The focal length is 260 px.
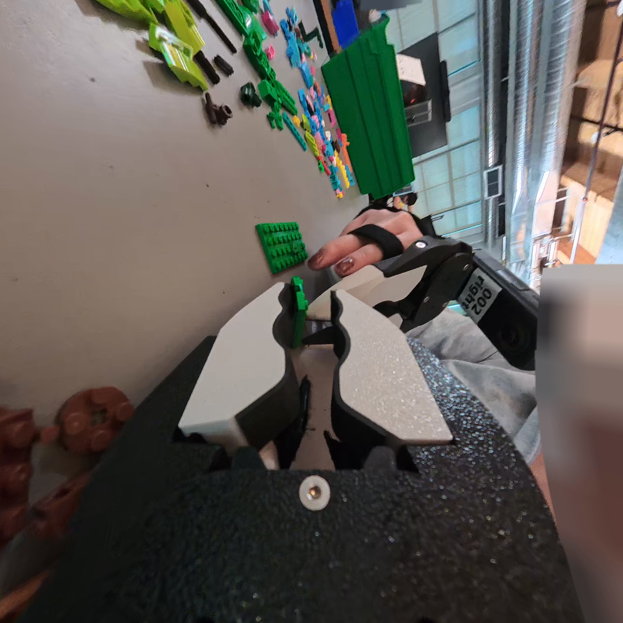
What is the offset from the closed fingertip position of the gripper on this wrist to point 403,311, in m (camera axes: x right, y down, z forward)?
(0.078, 0.010, 0.078)

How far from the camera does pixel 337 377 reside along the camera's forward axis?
3.07 inches

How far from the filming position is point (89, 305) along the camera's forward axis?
0.242 ft

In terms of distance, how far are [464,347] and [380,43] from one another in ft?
1.755

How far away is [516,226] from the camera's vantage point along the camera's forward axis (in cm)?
495.9

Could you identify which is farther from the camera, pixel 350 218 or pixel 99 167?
pixel 350 218

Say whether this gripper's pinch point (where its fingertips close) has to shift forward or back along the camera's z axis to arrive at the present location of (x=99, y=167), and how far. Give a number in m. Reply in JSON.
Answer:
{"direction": "back", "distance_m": 0.059}

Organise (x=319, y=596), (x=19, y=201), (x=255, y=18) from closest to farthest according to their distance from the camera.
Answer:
(x=319, y=596) < (x=19, y=201) < (x=255, y=18)

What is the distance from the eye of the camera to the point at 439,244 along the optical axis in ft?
0.587

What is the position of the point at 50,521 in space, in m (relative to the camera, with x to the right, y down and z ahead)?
(-0.054, 0.043, 0.054)

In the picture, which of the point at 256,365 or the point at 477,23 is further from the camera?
the point at 477,23

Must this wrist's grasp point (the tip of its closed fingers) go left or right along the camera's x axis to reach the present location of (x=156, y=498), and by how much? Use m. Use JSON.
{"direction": "left", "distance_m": 0.031}

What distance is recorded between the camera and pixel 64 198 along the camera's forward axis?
74 millimetres

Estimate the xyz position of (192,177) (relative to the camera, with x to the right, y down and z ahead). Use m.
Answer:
(-0.055, -0.063, 0.122)

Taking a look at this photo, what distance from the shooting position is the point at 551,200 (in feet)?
13.586

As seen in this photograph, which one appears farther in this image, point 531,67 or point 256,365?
point 531,67

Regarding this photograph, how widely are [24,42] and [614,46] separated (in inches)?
210.17

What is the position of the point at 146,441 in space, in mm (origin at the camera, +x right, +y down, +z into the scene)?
(-39, 30, 61)

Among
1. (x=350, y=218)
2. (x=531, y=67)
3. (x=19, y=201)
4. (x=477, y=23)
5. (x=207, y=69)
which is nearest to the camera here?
(x=19, y=201)

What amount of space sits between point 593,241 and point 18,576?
18.278 feet

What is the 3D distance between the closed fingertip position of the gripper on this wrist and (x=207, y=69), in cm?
13.9

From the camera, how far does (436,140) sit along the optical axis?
4.994 metres

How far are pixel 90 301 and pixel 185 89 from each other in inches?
4.76

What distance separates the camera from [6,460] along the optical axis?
49 millimetres

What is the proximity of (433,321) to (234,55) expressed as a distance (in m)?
0.417

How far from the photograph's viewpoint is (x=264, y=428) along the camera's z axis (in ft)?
0.224
